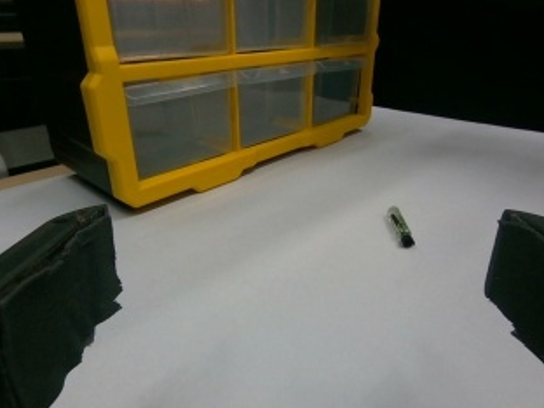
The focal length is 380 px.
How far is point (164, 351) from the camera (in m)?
0.190
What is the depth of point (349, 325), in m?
0.206
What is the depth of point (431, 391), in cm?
16.9
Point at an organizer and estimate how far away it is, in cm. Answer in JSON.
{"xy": [105, 110], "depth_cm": 27.6}
